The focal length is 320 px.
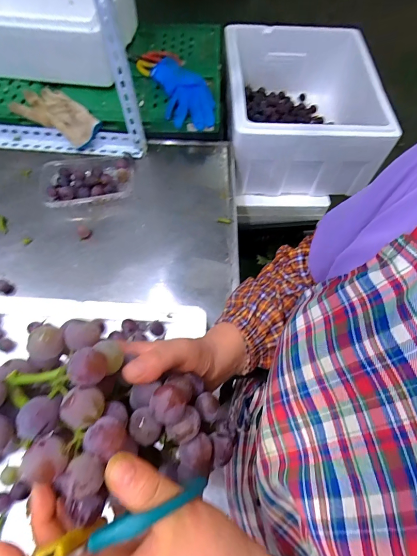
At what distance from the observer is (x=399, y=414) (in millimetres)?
193

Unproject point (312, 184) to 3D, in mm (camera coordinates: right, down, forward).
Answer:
(264, -236, 811)

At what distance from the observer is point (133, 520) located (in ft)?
0.573

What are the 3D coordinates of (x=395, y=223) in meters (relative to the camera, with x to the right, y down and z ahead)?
(0.127, -0.037, 0.217)

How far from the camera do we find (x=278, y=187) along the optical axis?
824 millimetres

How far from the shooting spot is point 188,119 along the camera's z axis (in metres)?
0.676

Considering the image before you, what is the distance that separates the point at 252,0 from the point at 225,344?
1.980 meters

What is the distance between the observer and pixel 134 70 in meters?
0.744

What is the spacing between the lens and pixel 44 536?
7.95 inches

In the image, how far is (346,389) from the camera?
0.216 m

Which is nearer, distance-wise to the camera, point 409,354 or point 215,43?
point 409,354

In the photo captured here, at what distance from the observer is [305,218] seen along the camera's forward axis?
87.7 cm

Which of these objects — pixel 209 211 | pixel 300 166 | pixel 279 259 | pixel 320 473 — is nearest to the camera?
pixel 320 473

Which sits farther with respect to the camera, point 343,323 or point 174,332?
point 174,332

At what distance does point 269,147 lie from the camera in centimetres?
69.7

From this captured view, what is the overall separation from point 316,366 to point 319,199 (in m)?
0.696

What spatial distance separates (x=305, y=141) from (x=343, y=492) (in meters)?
0.654

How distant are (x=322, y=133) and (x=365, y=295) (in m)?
0.566

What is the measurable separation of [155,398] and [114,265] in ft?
1.330

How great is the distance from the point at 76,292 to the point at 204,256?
0.786ft

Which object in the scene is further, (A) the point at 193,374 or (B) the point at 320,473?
(A) the point at 193,374

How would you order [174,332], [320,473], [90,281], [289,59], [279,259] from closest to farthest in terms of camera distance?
[320,473]
[279,259]
[174,332]
[90,281]
[289,59]

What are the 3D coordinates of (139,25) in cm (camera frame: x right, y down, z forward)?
(-17.0, -62.4, 79.0)
